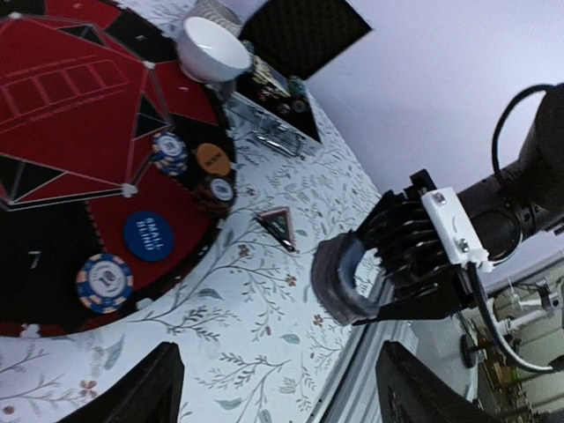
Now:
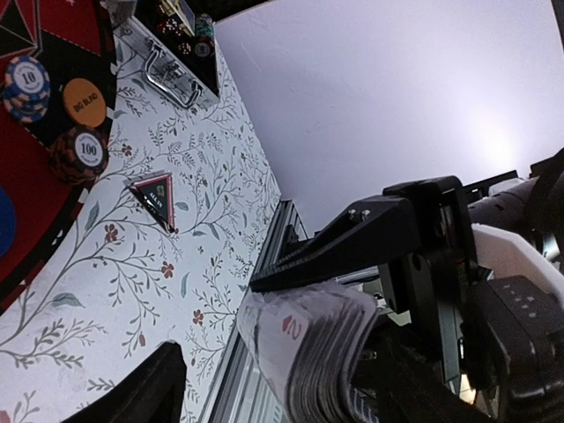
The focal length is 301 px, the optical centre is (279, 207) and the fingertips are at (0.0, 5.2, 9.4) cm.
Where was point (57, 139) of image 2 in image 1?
[197, 185]
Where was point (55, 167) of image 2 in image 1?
[198, 204]
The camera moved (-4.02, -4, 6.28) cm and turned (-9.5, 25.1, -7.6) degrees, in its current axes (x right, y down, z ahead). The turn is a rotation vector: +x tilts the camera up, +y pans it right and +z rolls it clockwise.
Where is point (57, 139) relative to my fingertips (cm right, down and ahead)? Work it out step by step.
Same point in image 1: (197, 185)
Lens distortion: too large to triangulate
Depth by eye ~ 17.0 cm
Right of the camera ~ -15.7 cm
Down from the camera ~ -4.8 cm
From the fingertips = (right, down, depth) - fingertips = (-15.7, -4.8, 17.0) - (0.0, 5.2, 9.4) = (-15.7, -10.0, 7.6) cm
Between the fingers? no
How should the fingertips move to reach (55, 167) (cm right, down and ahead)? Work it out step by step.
Same point in image 1: (198, 204)
Lens distortion: too large to triangulate
Depth by eye ~ 17.0 cm
Right of the camera ~ -15.7 cm
Down from the camera ~ -2.8 cm
From the fingertips = (right, down, depth) - fingertips = (-15.7, -2.8, 17.0) - (0.0, 5.2, 9.4) = (-15.7, -8.0, 7.6) cm
Between the fingers? no
